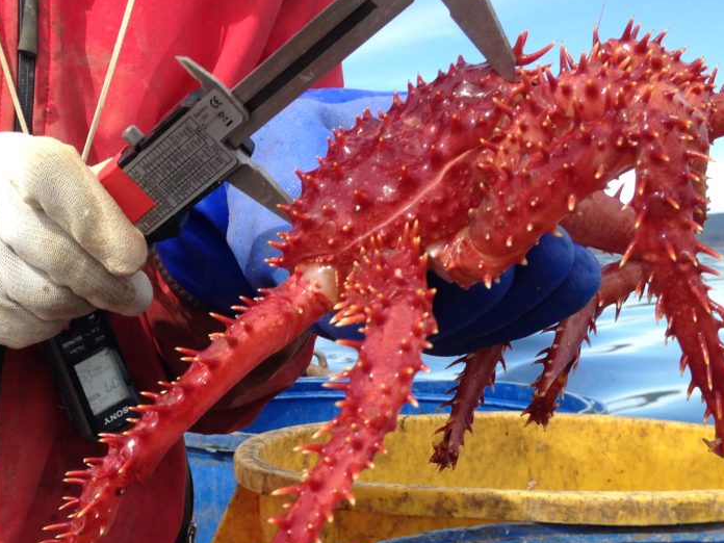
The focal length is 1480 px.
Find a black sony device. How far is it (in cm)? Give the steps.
Location: (92, 376)
Endpoints: (75, 318), (107, 433)
Size in pixels = sqrt((107 - 75)^2 + (433 - 318)^2) = 119 px
Physical size ≈ 4.5 cm
Depth = focal length * physical size / size in pixels = 1480 * 4.5 / 119 = 56.0 cm
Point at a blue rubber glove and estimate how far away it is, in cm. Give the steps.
Location: (250, 236)
Endpoints: (202, 201), (582, 304)
Size in pixels = sqrt((582 - 202)^2 + (304 - 201)^2) = 394 px
Physical size ≈ 16.0 cm
Depth = focal length * physical size / size in pixels = 1480 * 16.0 / 394 = 60.1 cm
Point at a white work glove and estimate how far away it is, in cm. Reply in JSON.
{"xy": [27, 243], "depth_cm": 50.2}
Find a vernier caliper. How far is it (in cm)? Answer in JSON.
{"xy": [238, 115], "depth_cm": 51.3}
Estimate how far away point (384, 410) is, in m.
0.483
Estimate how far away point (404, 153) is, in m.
0.557
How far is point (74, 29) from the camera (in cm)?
58.9
